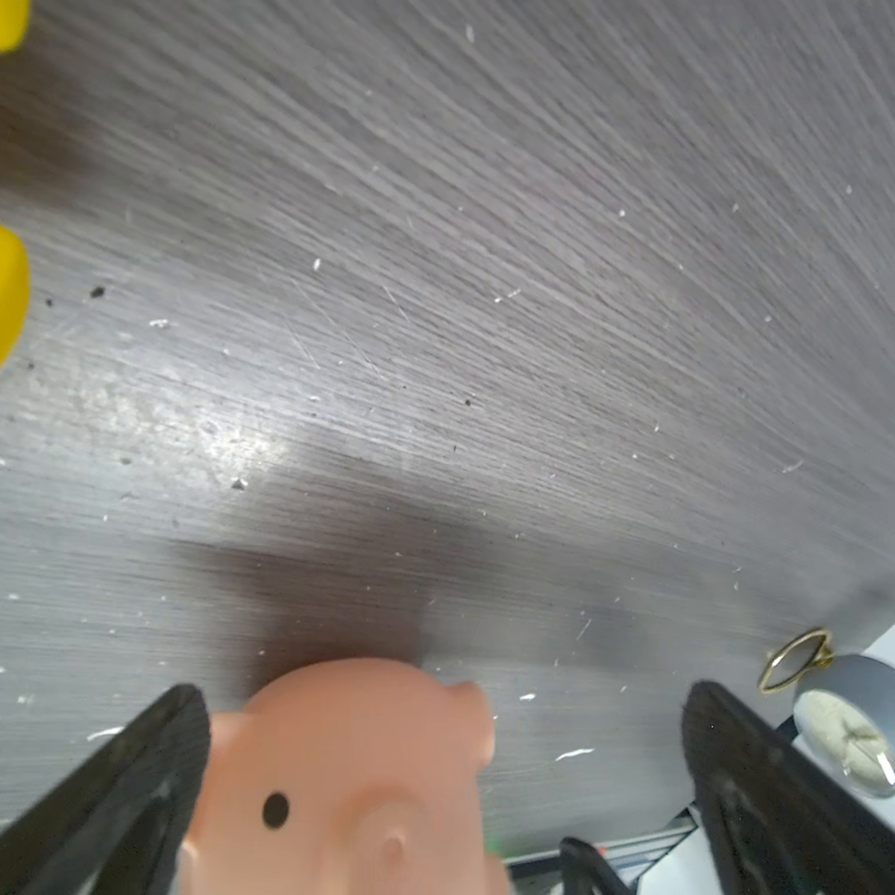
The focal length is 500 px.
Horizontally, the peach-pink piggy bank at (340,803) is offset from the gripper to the left.
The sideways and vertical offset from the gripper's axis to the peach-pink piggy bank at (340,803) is 0.029 m left and 0.074 m down.
